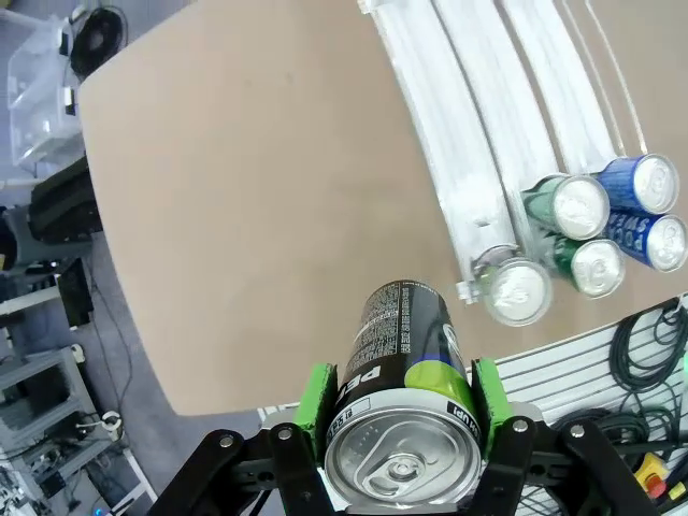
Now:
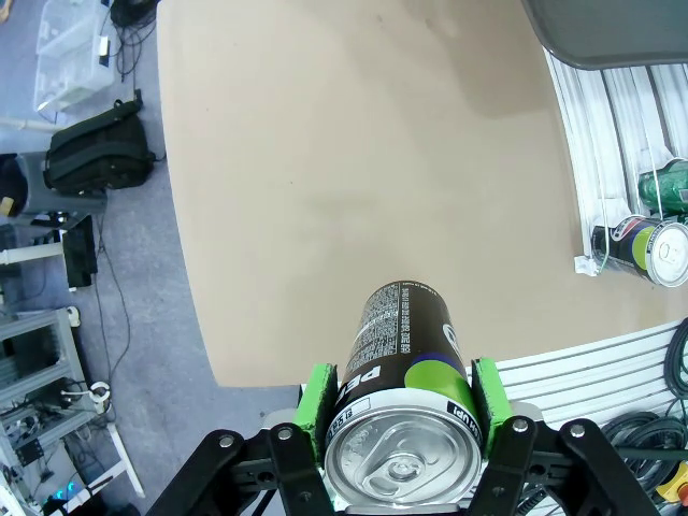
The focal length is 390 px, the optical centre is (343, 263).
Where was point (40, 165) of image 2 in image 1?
[25, 218]
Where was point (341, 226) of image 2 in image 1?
[243, 278]
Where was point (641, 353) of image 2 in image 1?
[584, 351]
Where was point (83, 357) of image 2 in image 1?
[91, 390]
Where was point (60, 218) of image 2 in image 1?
[53, 263]
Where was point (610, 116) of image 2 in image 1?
[484, 135]
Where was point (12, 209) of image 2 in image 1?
[5, 263]
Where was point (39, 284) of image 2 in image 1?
[42, 327]
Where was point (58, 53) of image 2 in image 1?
[28, 106]
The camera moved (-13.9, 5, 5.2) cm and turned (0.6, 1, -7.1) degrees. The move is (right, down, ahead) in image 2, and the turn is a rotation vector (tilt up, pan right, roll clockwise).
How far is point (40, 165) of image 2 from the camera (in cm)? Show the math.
Same point in image 1: (25, 218)
Lens distortion: too large to triangulate
Depth by eye ≈ 124.9 cm
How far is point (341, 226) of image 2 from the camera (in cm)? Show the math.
Same point in image 1: (243, 278)
Lens distortion: small
Corrected for the turn = (243, 278) rotated by (-0.6, -1, 7.1) degrees = (234, 269)
Disparity in x = 234 − 341 = -107 px
Pixels from centre = 234 − 343 = -109 px
Depth = (focal length × move right − pixels from centre × move ahead) / disparity = (390 × (-13.9) − (-109) × 5.2) / (-107) = (-5421 − (-566.8)) / (-107) = -4854.2 / (-107) = 45.4 cm
